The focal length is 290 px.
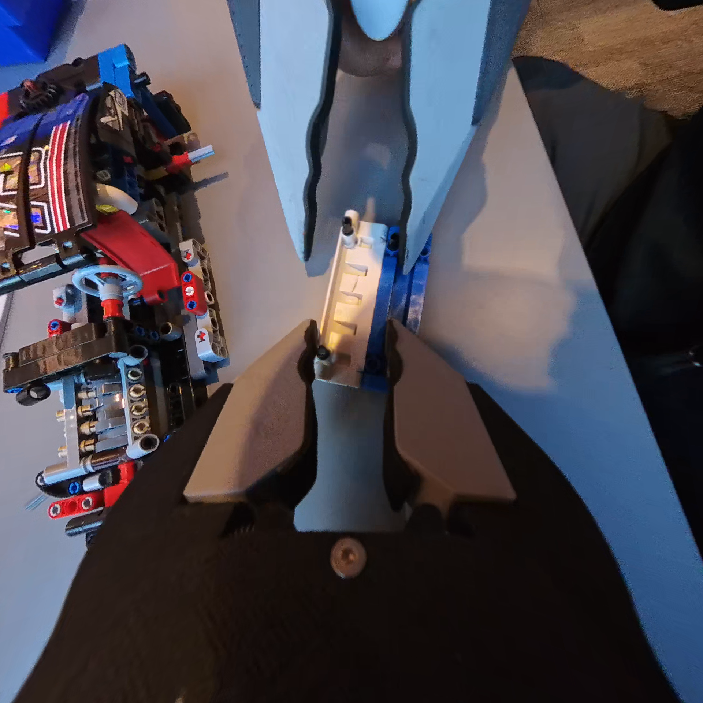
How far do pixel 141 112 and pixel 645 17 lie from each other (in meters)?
1.62

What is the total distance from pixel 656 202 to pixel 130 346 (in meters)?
0.28

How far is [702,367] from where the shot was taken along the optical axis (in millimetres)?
137

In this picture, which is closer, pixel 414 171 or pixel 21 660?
pixel 414 171

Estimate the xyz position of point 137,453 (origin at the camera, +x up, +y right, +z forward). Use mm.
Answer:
(-42, -88, 121)

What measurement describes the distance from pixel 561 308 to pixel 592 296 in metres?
0.02

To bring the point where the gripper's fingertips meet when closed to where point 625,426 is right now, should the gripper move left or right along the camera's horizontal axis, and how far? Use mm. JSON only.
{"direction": "right", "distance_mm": 124}

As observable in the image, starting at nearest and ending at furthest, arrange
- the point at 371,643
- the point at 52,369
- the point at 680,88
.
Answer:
the point at 371,643 → the point at 52,369 → the point at 680,88

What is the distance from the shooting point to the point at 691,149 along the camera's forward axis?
158mm

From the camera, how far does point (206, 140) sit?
0.657 feet

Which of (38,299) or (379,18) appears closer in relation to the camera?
(379,18)

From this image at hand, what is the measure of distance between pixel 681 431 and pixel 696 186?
12.2 cm

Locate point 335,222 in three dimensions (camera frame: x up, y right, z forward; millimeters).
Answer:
(76, -9, 174)

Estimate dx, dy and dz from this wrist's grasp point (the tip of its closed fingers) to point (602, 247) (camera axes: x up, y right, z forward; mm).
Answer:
(50, 158, 33)

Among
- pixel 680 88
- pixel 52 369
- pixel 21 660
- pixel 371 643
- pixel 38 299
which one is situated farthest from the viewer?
pixel 680 88

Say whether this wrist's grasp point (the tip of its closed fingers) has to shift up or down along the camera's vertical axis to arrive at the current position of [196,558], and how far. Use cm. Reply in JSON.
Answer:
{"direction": "down", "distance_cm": 5.0}

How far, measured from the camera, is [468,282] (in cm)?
15.6

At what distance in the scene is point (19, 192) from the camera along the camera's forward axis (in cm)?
11.5

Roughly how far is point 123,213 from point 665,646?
28.6 centimetres

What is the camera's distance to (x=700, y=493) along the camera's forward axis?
0.442 ft

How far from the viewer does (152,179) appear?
0.18m

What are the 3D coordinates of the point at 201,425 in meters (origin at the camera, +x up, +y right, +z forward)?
(-0.020, -0.040, 0.079)

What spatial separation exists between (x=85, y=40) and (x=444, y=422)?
1.294 ft

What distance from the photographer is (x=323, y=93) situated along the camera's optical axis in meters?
0.11

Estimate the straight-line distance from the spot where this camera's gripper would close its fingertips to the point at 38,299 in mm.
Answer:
208

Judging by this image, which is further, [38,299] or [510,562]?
[38,299]

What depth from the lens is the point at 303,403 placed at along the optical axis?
0.09 m
